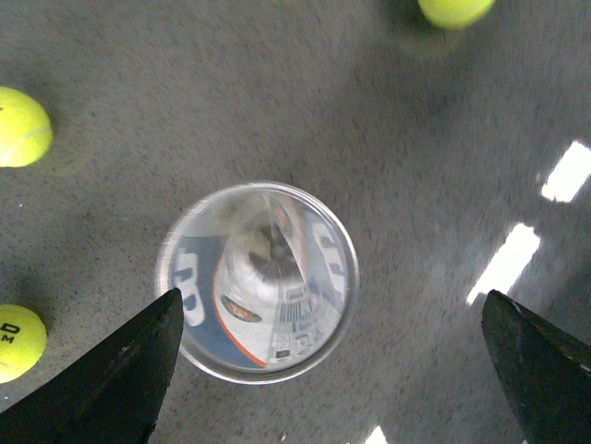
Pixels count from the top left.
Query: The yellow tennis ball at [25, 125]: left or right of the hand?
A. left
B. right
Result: A
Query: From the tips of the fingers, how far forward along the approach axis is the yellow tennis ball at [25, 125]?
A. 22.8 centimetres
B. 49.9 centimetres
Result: A
